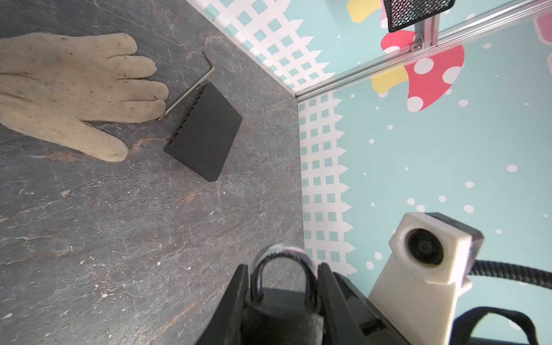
Prompt: If the arms must not cross, with one working from the image's left and the other from its right, which object goes to the left arm, the dark padlock or the glove?
Response: the glove

Prompt: Should the operator aim the camera further left or right to frame the glove in the middle?
Response: left

Prompt: Which of the glove or the dark padlock has the larger y coordinate if y increases upward in the image?
Response: the glove

